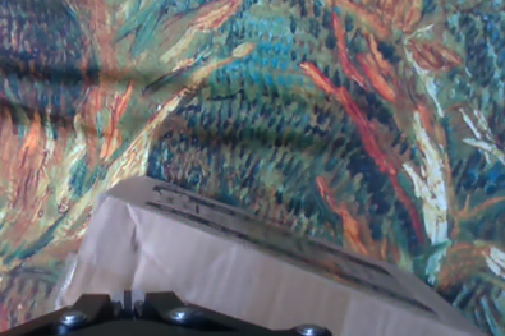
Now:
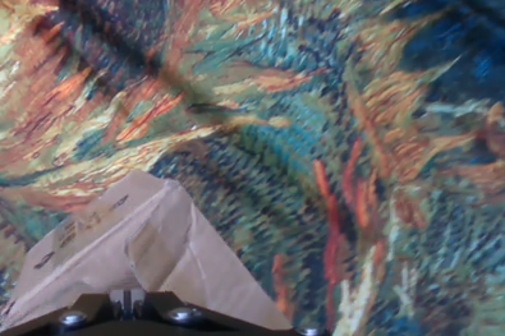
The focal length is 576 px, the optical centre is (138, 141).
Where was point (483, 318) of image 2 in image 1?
out of view
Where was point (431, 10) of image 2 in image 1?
out of view
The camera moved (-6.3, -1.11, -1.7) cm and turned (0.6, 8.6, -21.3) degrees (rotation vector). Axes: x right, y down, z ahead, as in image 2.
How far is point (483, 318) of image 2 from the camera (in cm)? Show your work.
In image 1: out of view, so can't triangulate
Depth ≈ 45.0 cm
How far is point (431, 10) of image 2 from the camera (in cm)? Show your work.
In image 1: out of view, so can't triangulate
Depth ≈ 44.0 cm
